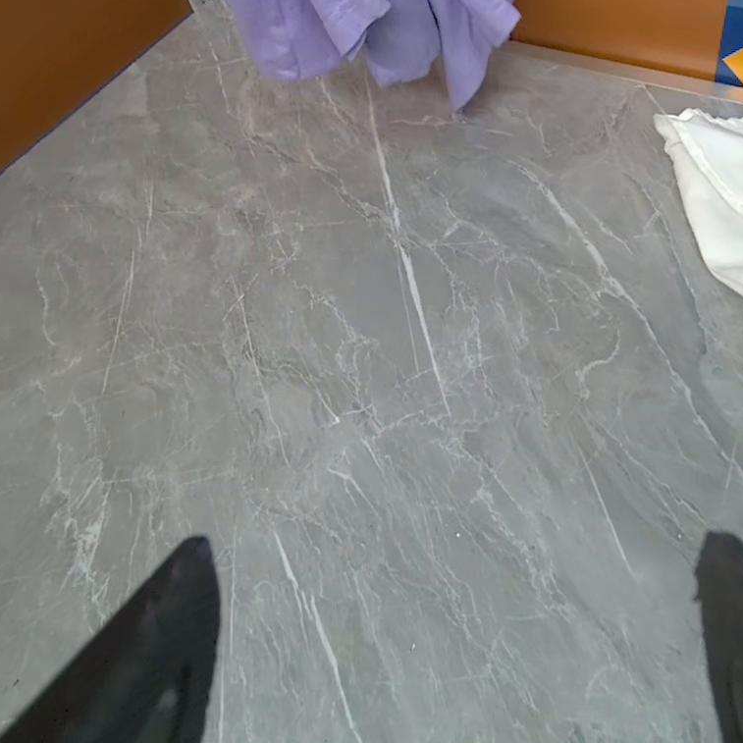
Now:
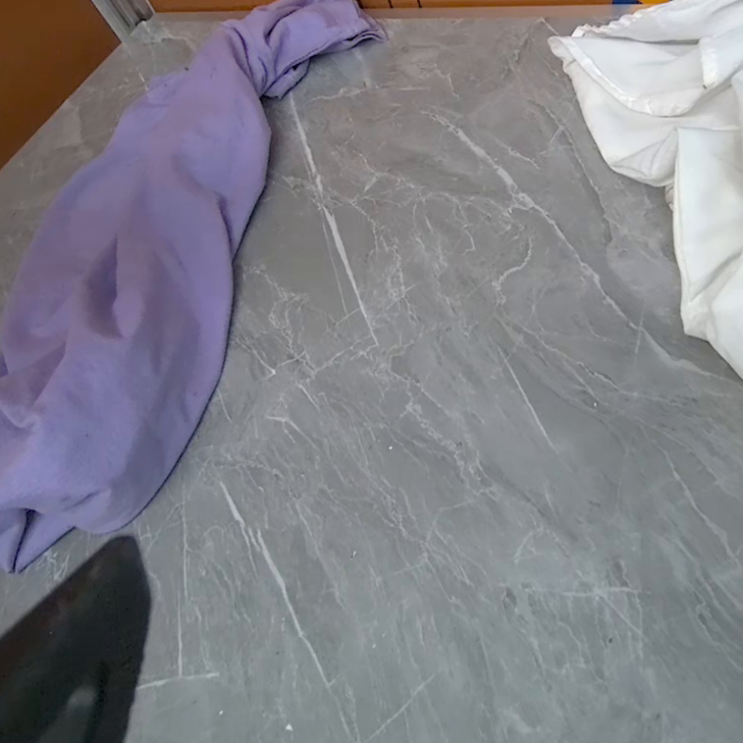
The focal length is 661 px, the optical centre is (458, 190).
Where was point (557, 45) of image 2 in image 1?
[664, 124]
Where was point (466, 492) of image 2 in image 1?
[536, 604]
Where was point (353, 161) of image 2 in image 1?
[434, 200]
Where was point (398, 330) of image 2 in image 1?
[473, 402]
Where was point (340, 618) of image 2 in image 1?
[394, 717]
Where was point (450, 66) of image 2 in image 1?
[542, 115]
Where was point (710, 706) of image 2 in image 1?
out of view
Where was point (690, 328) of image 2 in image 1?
out of view
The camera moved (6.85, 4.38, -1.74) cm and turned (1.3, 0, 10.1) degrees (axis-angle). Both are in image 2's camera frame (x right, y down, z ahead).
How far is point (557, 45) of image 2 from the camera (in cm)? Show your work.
Match in image 1: (664, 124)
Lens distortion: small, but non-square pixels can throw off triangulation
Depth ≈ 51.9 cm
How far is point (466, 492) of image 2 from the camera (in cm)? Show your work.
Match in image 1: (536, 604)
Lens distortion: small, but non-square pixels can throw off triangulation
Depth ≈ 34.0 cm
